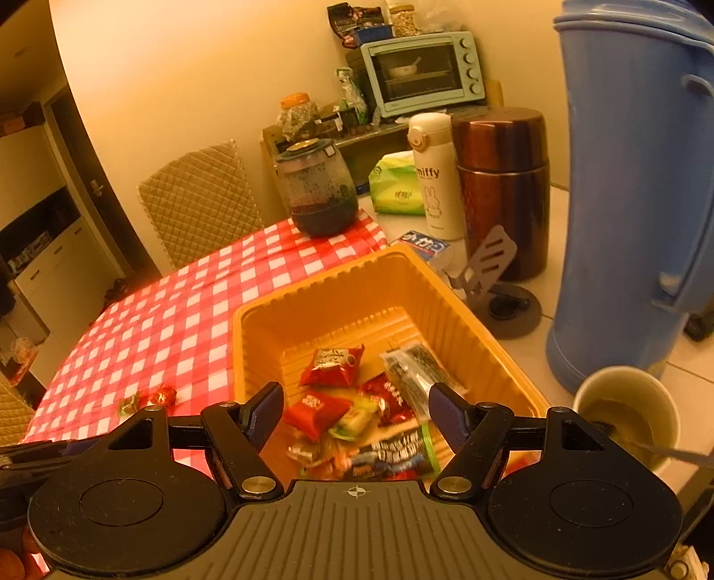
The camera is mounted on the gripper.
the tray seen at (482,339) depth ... 24.4 cm
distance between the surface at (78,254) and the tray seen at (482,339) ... 318.9 cm
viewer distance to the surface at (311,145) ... 50.5 cm
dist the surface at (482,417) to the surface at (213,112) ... 146.3 cm
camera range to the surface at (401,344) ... 35.0 cm
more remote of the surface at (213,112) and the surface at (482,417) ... the surface at (213,112)
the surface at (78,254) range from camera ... 214.2 cm
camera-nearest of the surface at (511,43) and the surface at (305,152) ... the surface at (305,152)
